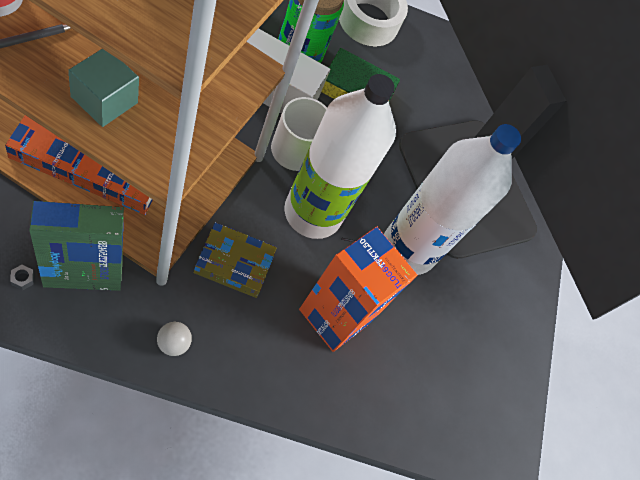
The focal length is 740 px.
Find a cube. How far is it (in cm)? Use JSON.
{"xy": [103, 86], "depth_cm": 77.7}
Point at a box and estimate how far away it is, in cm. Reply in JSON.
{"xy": [78, 245], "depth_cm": 83.1}
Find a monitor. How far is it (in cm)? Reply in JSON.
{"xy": [563, 128], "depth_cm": 92.9}
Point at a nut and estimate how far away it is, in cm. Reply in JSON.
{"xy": [20, 271], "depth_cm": 93.7}
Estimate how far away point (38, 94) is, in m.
0.81
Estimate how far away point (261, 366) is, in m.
0.97
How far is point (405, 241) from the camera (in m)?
1.02
